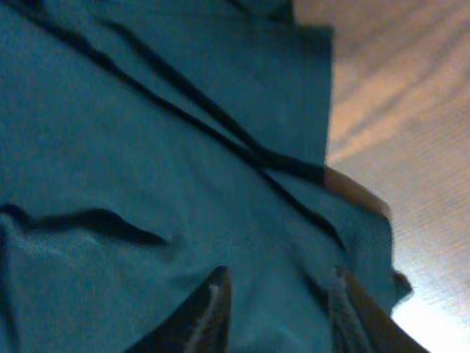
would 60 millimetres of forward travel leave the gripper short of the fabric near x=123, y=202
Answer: yes
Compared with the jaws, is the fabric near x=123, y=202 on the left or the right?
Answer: The answer is left.
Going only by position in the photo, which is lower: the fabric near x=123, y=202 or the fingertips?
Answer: In the photo, the fingertips appear lower than the fabric near x=123, y=202.
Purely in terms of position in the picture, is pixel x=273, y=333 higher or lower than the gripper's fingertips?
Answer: Pixel x=273, y=333 is lower in the picture.
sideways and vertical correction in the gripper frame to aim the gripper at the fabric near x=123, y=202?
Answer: It's 123 millimetres to the left and 50 millimetres down.
